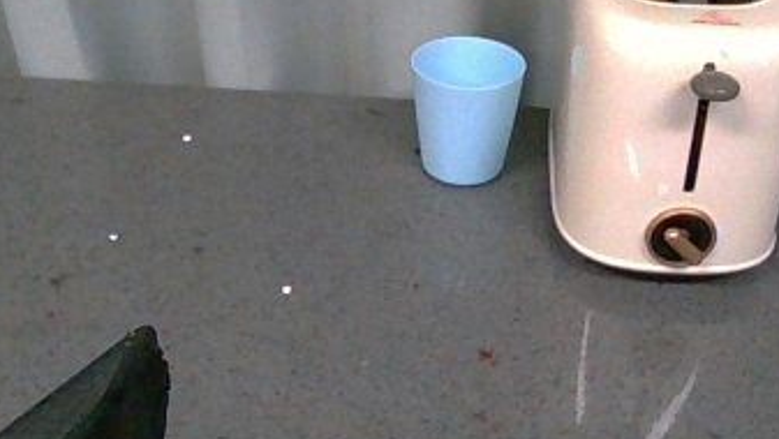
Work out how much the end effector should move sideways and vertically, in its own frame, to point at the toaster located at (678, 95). 4.2in right, 5.5in down
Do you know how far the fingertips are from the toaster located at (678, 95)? Approximately 15.8in
